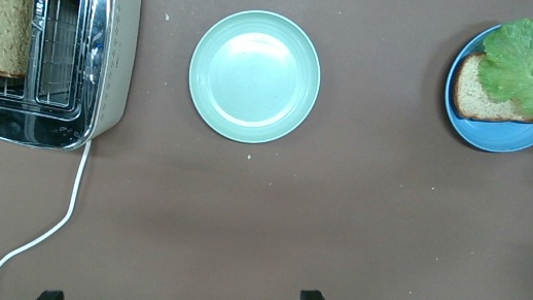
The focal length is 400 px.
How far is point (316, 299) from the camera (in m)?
0.140
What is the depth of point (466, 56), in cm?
60.1
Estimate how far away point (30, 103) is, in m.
0.450
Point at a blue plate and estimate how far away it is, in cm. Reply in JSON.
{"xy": [494, 131], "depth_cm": 62.8}
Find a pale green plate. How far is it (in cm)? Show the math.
Pixel: (254, 76)
Edges: (254, 10), (254, 143)
Size in pixels = 143 - 10 = 133 px
True size ≈ 19.9 cm
Depth = focal length * true size / size in pixels = 400 * 19.9 / 133 = 59.8 cm
